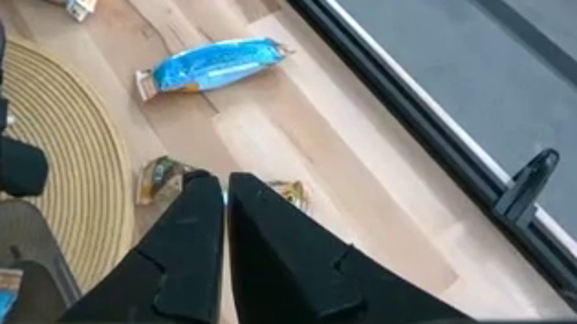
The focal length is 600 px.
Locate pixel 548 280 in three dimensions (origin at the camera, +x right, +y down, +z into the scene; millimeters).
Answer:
(185, 84, 484)

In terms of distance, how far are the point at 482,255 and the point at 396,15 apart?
4.559ft

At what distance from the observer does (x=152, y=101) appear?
0.496 metres

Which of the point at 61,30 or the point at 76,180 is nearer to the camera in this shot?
the point at 76,180

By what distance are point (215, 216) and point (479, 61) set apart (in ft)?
5.779

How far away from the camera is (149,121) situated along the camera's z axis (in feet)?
1.597

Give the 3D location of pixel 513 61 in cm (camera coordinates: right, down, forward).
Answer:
(61.1, -28.4, 176.4)

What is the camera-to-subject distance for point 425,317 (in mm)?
65

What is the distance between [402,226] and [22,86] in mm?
328

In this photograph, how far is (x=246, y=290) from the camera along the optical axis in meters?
0.094

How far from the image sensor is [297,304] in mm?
71

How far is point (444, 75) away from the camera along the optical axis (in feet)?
5.552

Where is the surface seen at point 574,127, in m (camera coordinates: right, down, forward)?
(0.719, -0.096, 1.679)

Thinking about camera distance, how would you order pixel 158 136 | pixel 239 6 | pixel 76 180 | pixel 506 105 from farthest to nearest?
pixel 506 105 > pixel 239 6 > pixel 158 136 > pixel 76 180

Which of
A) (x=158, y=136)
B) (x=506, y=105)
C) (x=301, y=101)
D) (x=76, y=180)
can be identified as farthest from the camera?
(x=506, y=105)

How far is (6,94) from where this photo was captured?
0.470m

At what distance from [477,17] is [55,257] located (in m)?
1.681

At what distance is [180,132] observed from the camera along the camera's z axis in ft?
1.599

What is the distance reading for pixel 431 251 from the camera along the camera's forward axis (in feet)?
1.568

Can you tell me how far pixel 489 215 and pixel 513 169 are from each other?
3.774ft

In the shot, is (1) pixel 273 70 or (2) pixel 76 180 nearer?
(2) pixel 76 180

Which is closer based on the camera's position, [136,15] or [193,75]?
[193,75]

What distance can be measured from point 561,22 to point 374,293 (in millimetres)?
2008
